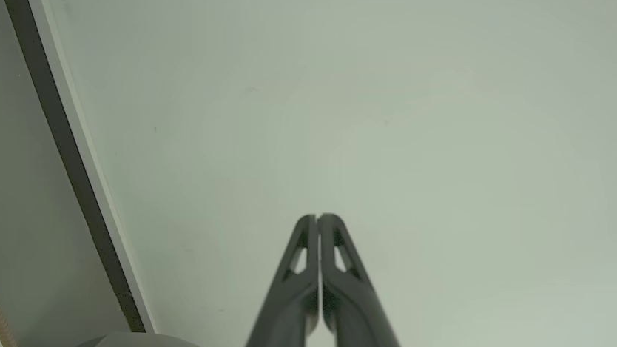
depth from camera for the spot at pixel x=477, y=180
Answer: About 0.690 metres.
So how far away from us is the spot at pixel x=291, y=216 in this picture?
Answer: About 0.746 metres.
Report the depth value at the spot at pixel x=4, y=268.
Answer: About 0.560 metres.
